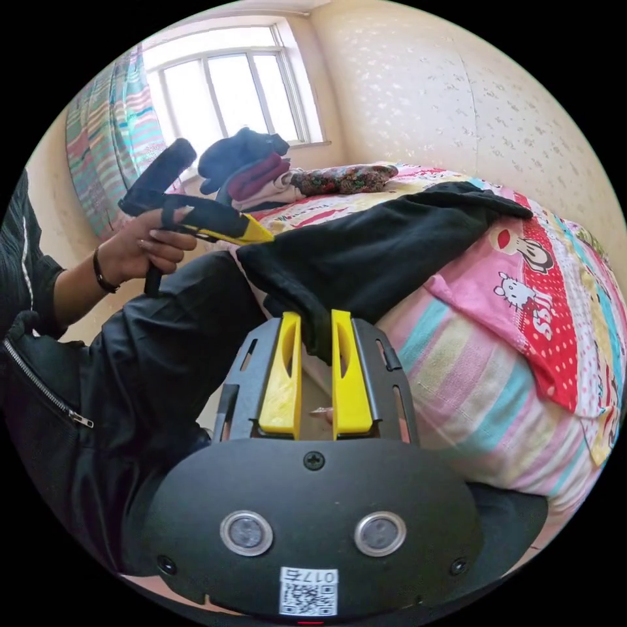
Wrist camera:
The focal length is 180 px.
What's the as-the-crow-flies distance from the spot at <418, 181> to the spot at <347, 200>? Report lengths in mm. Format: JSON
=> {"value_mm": 507}
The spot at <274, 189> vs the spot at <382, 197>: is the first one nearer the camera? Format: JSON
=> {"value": false}
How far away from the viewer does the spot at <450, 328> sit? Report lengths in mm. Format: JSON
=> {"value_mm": 161}
